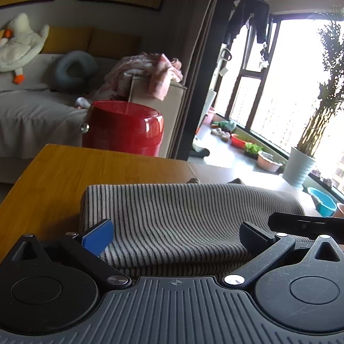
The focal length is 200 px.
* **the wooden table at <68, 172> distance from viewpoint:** 25.4 centimetres.
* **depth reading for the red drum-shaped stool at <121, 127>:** 51.7 centimetres.
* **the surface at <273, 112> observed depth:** 253.8 centimetres.
